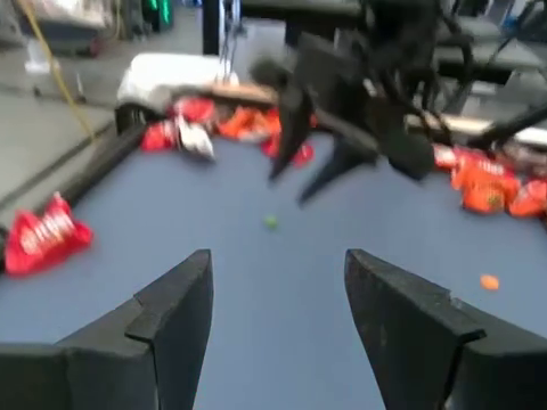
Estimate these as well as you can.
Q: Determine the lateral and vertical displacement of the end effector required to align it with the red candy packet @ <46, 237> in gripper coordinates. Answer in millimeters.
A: left: 197 mm, down: 87 mm
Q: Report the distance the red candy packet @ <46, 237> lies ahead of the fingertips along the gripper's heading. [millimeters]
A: roughly 216 mm
